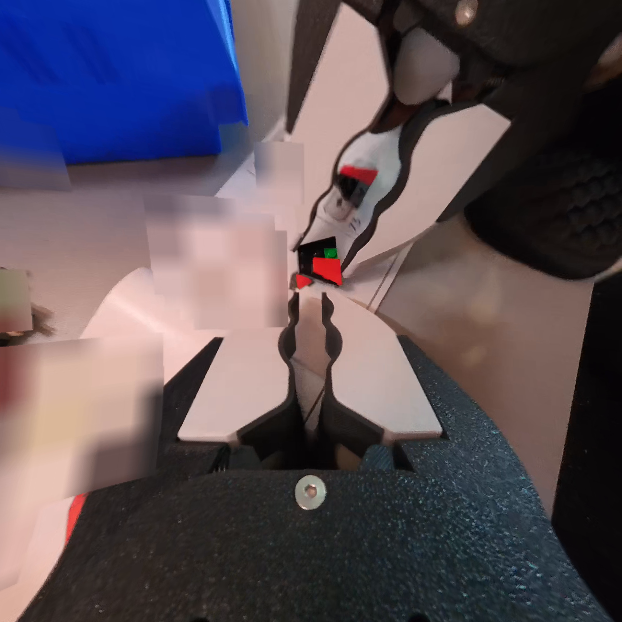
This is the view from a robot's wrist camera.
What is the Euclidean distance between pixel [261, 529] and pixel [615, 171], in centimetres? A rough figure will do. Looks like 32 centimetres.
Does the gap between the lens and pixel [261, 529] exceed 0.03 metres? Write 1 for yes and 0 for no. 1
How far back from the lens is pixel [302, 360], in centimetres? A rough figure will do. It's about 15 centimetres away.
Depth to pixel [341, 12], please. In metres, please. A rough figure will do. That's 0.08 metres.
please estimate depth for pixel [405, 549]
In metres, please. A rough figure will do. Approximately 0.04 metres.
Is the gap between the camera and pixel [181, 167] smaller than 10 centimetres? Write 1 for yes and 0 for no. 0
